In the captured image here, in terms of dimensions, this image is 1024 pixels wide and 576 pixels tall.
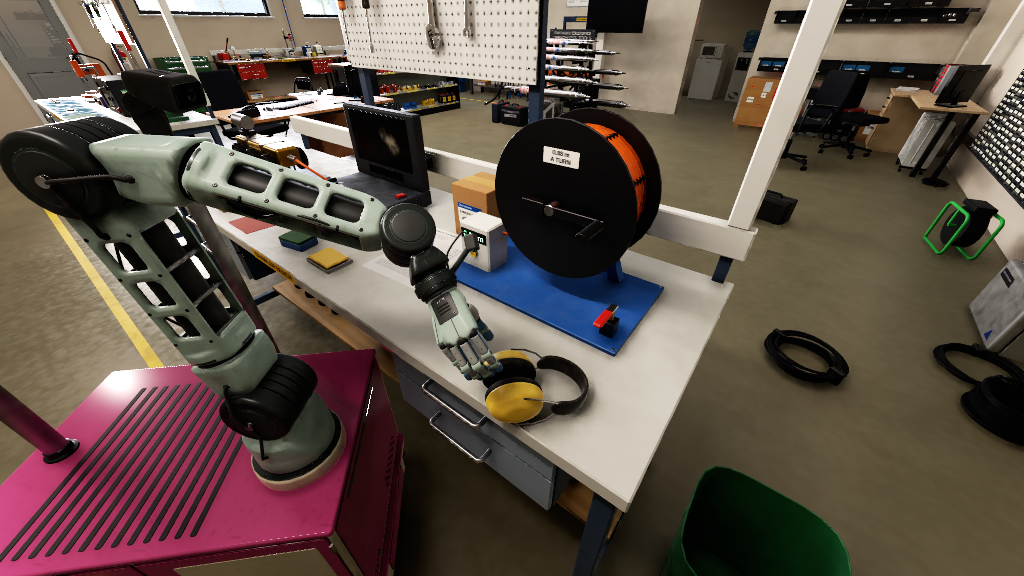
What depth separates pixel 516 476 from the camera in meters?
0.80

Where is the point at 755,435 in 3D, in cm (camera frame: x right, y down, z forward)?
(105.1, 63.7, 158.8)

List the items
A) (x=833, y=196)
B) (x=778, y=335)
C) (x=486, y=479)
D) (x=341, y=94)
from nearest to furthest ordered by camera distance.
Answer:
(x=486, y=479)
(x=778, y=335)
(x=833, y=196)
(x=341, y=94)

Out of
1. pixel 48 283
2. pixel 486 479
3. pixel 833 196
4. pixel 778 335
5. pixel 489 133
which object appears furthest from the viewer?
pixel 489 133

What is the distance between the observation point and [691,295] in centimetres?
93.5

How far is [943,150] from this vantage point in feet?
16.21

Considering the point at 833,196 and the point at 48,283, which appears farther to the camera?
the point at 833,196

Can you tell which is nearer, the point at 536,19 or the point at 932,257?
the point at 536,19

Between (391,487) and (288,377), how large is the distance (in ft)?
2.35

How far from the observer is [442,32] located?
1151 millimetres

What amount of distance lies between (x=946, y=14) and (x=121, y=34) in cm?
860.0

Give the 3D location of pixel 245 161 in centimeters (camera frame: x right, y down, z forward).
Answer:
(-35.1, -16.7, 48.5)

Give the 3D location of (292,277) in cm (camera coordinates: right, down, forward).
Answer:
(-60.6, -2.9, 101.5)

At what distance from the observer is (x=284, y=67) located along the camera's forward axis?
7947 millimetres

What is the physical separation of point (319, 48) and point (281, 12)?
83.2 cm

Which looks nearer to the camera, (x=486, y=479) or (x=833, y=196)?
(x=486, y=479)

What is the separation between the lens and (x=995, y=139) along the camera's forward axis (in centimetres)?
338.2

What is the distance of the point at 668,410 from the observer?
65.5cm

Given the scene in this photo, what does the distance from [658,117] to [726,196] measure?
409.6cm

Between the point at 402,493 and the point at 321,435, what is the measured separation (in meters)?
0.73

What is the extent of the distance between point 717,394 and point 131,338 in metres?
3.15

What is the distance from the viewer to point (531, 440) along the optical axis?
61.9 centimetres

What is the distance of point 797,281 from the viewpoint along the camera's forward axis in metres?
2.55
